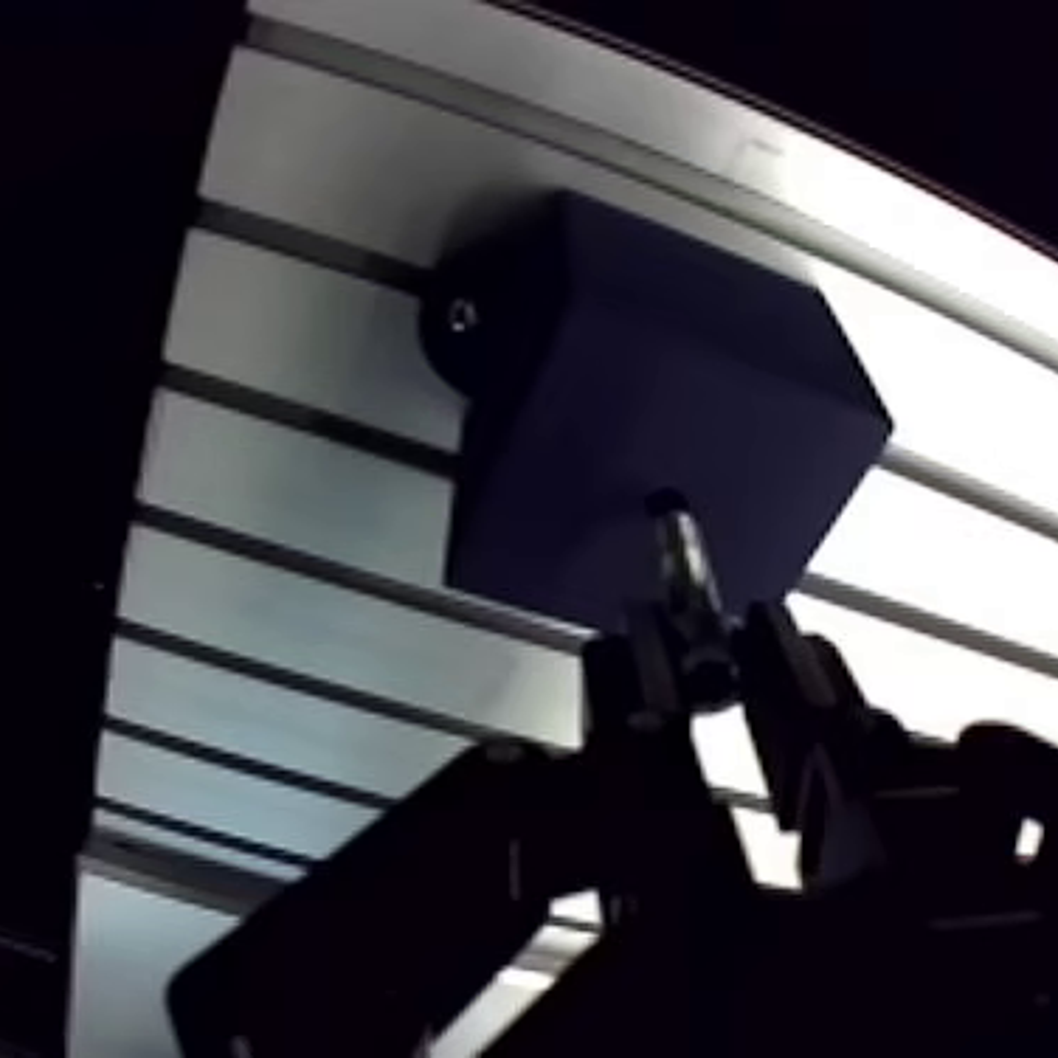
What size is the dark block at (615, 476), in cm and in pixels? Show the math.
True size ≈ 9.6 cm
Endpoints: (562, 618), (702, 244)
Size in pixels = √((702 - 562)² + (618 - 244)²) = 399 px
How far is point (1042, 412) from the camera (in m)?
0.290
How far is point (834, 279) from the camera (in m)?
0.269
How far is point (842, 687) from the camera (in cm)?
14.9
